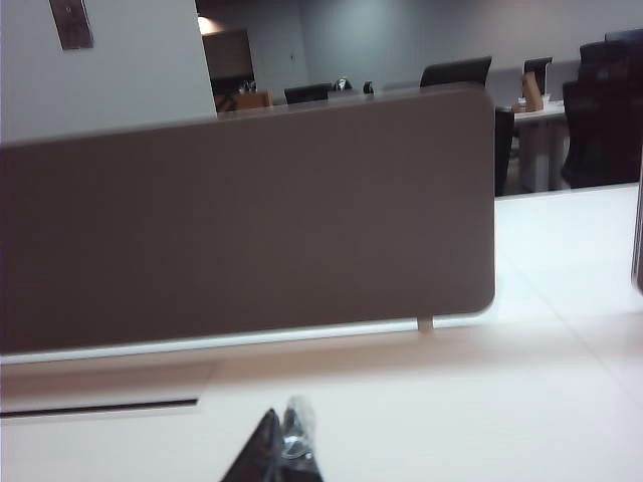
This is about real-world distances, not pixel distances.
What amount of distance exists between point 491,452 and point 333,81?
5.55 meters

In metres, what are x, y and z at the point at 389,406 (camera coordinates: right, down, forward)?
(0.076, 0.203, 0.559)

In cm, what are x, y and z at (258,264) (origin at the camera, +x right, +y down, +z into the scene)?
(-10.0, 3.7, 66.6)

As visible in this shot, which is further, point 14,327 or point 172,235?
point 14,327

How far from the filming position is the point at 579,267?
87.0cm

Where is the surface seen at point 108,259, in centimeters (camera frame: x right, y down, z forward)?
(-32.2, 2.9, 67.5)

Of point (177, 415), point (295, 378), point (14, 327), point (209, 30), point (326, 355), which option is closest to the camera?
point (177, 415)

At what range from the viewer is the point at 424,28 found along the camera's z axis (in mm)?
5282

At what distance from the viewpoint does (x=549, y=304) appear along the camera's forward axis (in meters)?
0.75

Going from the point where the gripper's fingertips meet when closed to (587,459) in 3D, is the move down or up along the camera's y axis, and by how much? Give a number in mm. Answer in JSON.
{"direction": "down", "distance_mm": 179}

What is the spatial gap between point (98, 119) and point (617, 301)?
2.13 meters

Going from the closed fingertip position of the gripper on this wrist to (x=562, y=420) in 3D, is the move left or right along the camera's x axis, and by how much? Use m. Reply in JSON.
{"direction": "right", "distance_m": 0.267}

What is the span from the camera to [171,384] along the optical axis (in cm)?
65.8

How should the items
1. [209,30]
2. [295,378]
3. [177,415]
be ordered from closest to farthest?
[177,415], [295,378], [209,30]

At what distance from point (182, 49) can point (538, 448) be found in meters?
2.16

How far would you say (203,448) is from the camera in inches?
20.74

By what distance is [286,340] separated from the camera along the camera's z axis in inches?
28.88

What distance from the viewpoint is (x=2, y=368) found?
758 mm

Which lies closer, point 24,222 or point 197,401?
point 197,401

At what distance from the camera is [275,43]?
550.0 centimetres

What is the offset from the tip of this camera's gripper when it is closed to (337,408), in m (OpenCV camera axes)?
(0.021, 0.171, 0.470)

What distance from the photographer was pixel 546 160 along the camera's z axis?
152.05 inches

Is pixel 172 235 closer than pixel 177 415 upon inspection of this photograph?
No

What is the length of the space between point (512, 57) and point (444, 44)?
784 millimetres

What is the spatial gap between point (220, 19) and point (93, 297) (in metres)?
5.54

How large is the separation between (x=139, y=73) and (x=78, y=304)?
1693mm

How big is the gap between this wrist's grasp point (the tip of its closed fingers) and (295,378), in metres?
0.56
